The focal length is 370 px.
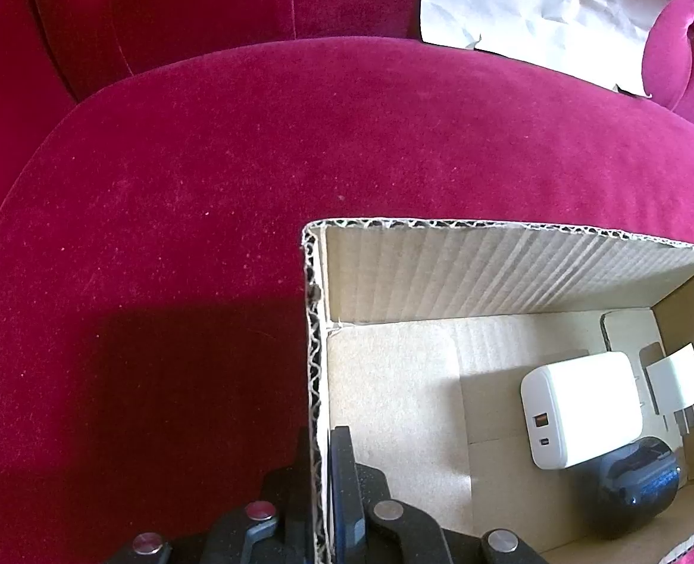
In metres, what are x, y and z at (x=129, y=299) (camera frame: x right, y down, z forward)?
(-0.110, 0.005, 0.162)

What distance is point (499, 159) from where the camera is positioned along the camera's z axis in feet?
0.701

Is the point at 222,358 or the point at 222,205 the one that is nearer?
the point at 222,358

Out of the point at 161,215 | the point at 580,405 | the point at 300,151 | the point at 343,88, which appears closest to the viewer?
the point at 580,405

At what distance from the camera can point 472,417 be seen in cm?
13.7

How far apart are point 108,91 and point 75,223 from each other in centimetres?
19.9

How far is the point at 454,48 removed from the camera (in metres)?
0.294

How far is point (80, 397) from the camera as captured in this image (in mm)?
136

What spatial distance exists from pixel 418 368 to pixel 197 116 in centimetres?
23.1

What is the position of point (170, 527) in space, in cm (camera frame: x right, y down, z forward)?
(-7.2, 9.9, 11.1)

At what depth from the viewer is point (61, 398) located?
0.442ft

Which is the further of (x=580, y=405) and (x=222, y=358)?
(x=222, y=358)

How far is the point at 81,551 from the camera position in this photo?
9.9 cm

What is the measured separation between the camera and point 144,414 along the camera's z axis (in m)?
0.135

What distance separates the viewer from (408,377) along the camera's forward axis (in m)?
0.144

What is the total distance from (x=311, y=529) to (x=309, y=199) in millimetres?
160

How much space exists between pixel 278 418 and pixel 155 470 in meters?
0.060

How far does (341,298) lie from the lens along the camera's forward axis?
135 millimetres

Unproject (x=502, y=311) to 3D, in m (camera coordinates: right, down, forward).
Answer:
(0.070, 0.011, 0.154)

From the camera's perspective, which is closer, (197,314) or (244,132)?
(197,314)

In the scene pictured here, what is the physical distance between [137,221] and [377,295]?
148 mm

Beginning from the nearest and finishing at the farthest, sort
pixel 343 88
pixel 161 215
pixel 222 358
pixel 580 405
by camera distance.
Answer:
pixel 580 405
pixel 222 358
pixel 161 215
pixel 343 88

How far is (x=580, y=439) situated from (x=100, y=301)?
23.2 cm
